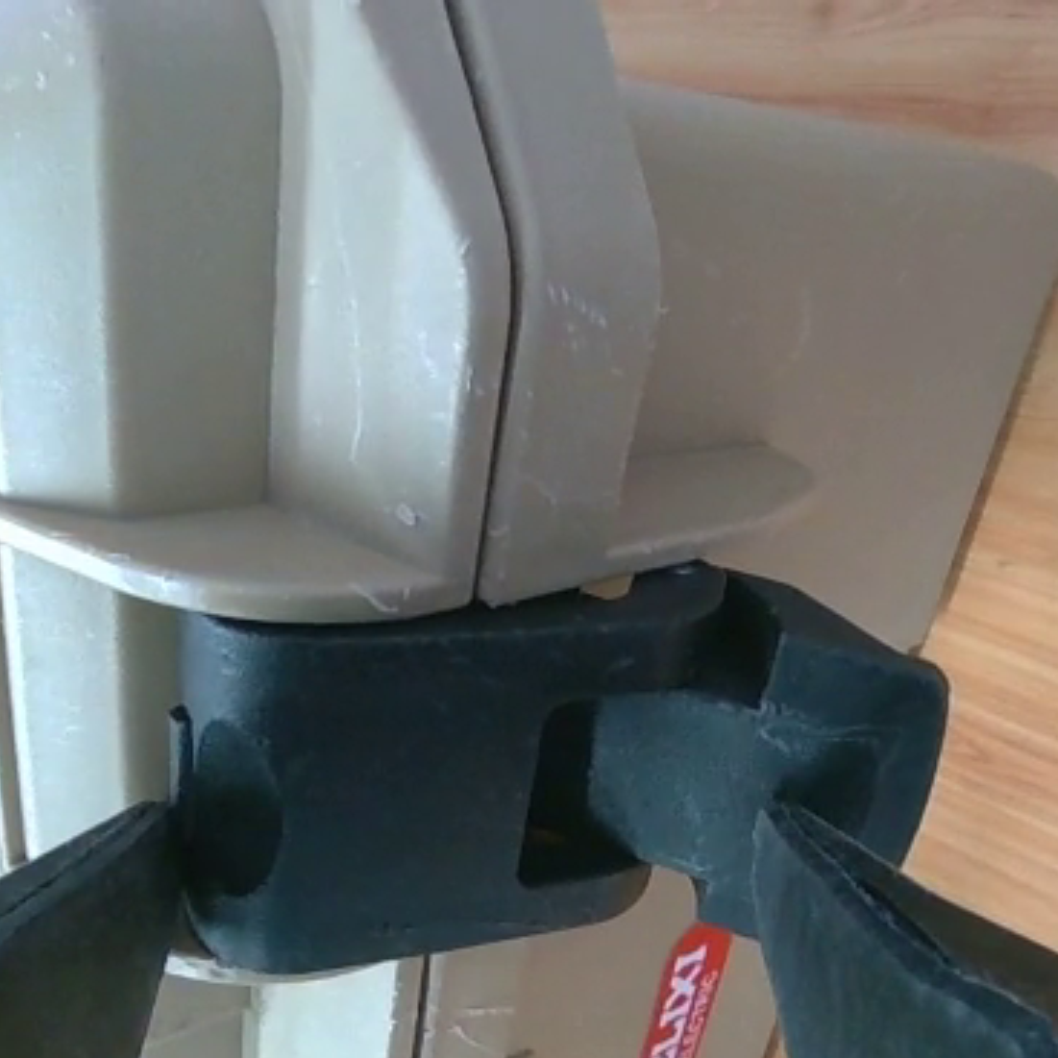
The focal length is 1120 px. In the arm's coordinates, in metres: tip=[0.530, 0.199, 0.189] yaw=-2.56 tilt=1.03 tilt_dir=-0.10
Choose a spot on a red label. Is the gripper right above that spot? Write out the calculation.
Red label: at (673, 1021)
Spot straight below the gripper: (465, 832)
Error right in the picture: about -0.058 m, after correcting for the viewing angle (in raw pixels, the point is right of the landing spot)
Error up in the picture: about -0.103 m
Picture right, in the arm's axes = (cos(yaw), sin(yaw)) = (cos(-2.56), sin(-2.56)) = (-0.836, -0.549)
Picture up, in the arm's axes = (-sin(yaw), cos(yaw)) = (0.549, -0.836)
Move = error right * picture right + error up * picture up = -0.058 * (-0.836, -0.549) + (-0.103) * (0.549, -0.836) = (-0.008, 0.118) m
Goal = tip + move = (0.530, 0.199) + (-0.008, 0.118) = (0.522, 0.317) m
Distance to move = sqrt((-0.008)^2 + 0.118^2) = 0.118 m
Lined up (within 0.02 m)? 0.118 >= 0.02, so no
